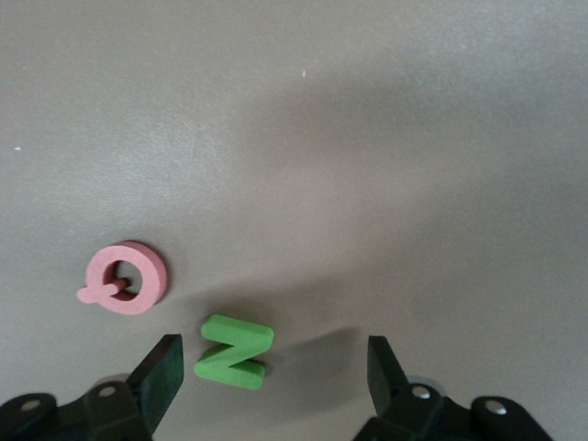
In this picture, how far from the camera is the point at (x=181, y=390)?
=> 17.4 centimeters
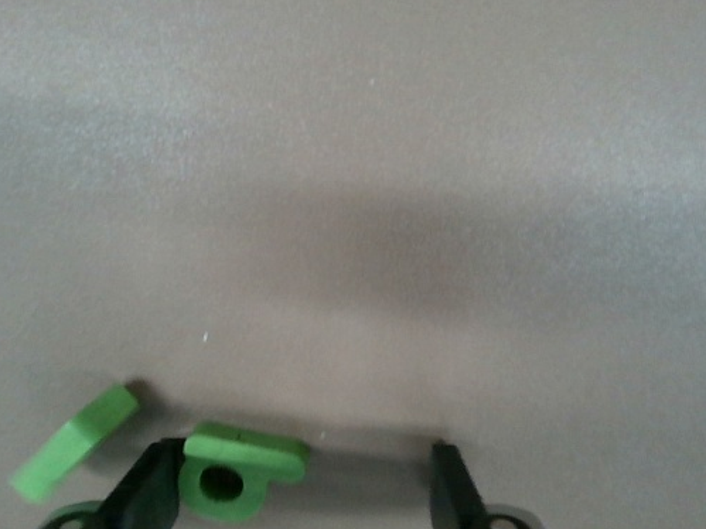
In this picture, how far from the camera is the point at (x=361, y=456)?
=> 15.1 centimeters
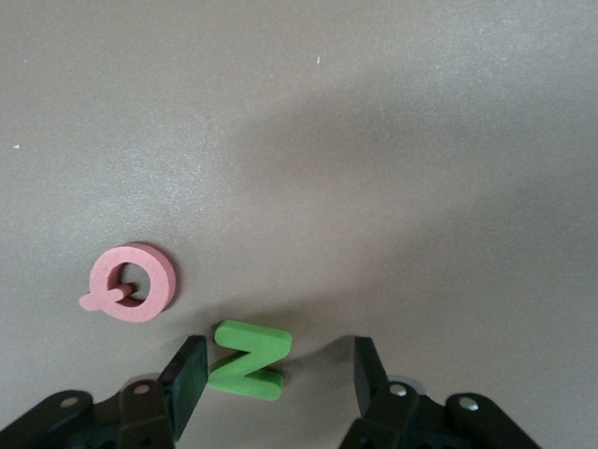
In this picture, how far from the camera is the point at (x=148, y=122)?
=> 14.2 centimeters
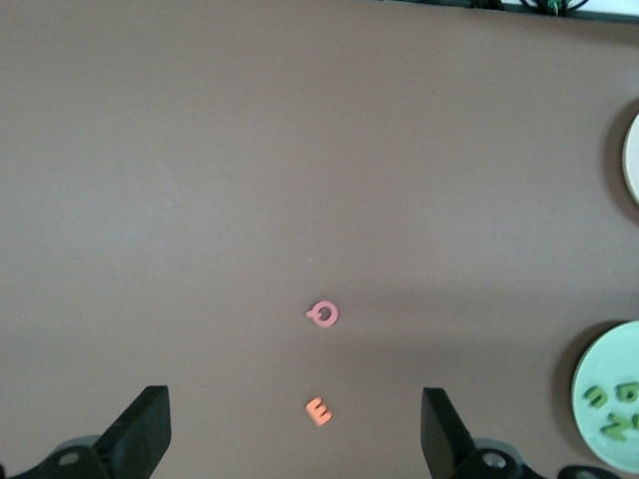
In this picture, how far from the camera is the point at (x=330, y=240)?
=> 56.1 centimeters
